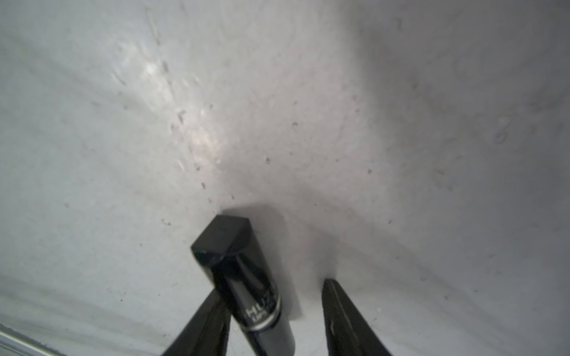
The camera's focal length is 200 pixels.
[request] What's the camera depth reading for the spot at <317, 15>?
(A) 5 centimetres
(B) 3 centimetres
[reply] A
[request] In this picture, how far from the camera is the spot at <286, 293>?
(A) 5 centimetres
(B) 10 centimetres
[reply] B
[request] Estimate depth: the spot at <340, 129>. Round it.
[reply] 6 centimetres.
